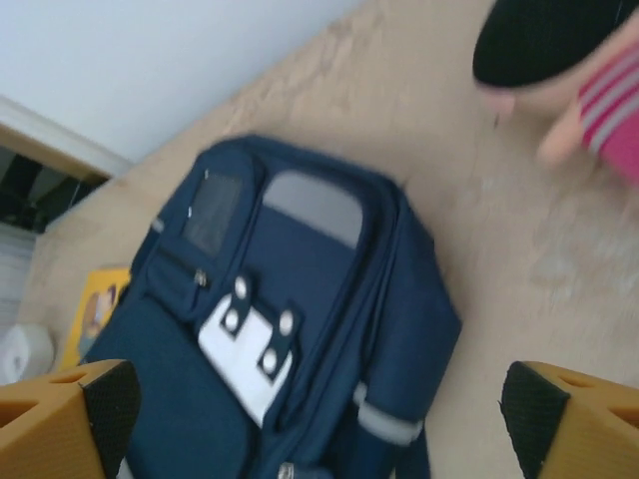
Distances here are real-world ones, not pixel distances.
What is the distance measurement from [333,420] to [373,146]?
0.246 m

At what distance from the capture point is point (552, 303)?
250 mm

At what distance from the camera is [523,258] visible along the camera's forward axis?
269 mm

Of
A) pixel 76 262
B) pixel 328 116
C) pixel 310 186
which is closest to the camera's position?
pixel 310 186

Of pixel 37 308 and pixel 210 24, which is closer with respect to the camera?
pixel 210 24

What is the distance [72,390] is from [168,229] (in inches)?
15.21

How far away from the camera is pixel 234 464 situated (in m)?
0.279

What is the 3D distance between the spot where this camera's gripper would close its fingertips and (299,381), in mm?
196

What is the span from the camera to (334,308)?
27.2 centimetres

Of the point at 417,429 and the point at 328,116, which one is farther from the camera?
the point at 328,116

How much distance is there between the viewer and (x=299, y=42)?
56.0 cm

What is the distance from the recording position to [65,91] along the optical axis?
600mm

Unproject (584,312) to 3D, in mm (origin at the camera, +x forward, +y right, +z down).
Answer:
(239, 164, 46)

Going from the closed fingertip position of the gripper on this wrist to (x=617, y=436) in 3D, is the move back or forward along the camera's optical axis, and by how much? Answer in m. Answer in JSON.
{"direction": "back", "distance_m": 0.033}

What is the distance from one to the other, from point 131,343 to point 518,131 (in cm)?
40.7

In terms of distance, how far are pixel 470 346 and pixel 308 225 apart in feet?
0.478

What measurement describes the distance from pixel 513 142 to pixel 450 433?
0.217m

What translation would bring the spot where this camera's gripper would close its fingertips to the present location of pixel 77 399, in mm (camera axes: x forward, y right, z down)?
(-21, -46, -3)

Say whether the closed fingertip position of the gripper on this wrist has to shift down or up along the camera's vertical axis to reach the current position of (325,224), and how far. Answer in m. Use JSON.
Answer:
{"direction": "up", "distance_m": 0.044}

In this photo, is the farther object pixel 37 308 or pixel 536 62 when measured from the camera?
pixel 37 308

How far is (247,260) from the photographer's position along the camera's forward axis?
34.6cm

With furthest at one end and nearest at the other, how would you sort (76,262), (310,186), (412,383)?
1. (76,262)
2. (310,186)
3. (412,383)

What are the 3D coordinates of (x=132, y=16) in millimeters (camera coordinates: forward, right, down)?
(503, -239, -285)

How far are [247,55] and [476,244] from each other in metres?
0.450

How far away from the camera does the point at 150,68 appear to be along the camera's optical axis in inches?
22.73

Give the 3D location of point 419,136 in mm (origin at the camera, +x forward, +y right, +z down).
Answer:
(353, 92, -91)

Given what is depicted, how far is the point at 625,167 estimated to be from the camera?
0.736ft
